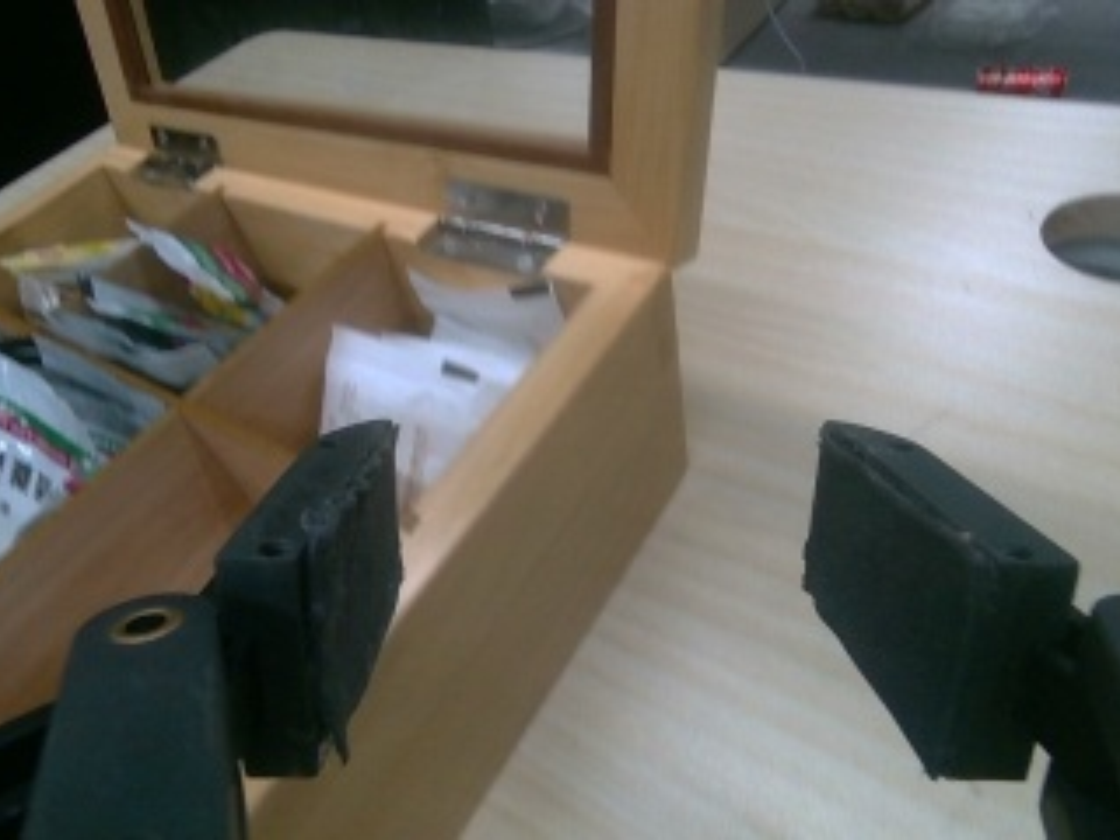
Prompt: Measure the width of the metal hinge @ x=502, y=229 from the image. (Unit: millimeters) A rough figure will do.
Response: 19 millimetres

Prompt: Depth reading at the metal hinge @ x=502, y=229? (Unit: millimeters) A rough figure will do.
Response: 189 millimetres

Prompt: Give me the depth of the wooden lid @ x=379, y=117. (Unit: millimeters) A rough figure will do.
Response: 210 millimetres

